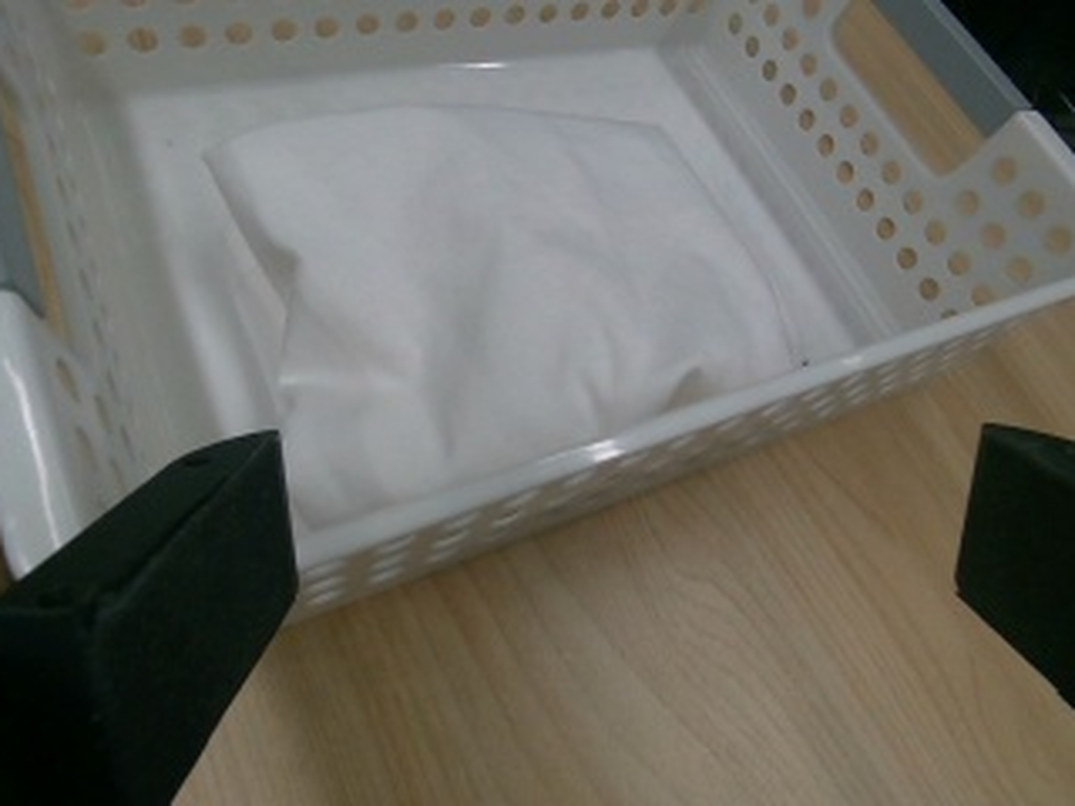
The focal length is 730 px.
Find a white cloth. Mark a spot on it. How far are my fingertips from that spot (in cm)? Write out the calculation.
Where the fingertips would meet: at (614, 445), depth ≈ 11.2 cm
White cloth: at (515, 277), depth ≈ 19.6 cm
Forward = object depth - fingertip depth = 19.6 - 11.2 = 8.4 cm
Right of the fingertips ≈ -2.0 cm
Down from the fingertips ≈ -4.0 cm
Total distance = √(forward² + right² + down²) = √(8.4² + (-2.0)² + (-4.0)²) = 9.5 cm
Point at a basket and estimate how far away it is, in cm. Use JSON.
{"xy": [925, 250], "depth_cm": 27.5}
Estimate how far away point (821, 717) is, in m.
0.215
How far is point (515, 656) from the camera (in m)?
0.200
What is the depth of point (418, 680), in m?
0.191
